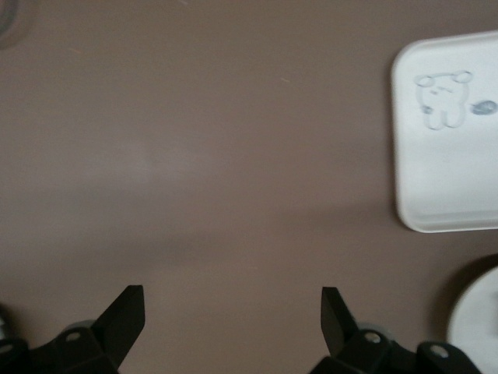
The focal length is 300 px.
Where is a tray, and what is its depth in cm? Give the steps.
Location: (445, 77)
Edge pixels: (445, 37), (445, 231)
Apparent size = 231 - 37 = 194 px
Real size ~ 22.3 cm
Distance from the camera = focal length * real size / apparent size = 300 * 22.3 / 194 = 34.5 cm
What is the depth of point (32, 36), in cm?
39.3
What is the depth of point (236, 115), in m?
0.38
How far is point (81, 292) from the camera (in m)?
0.43
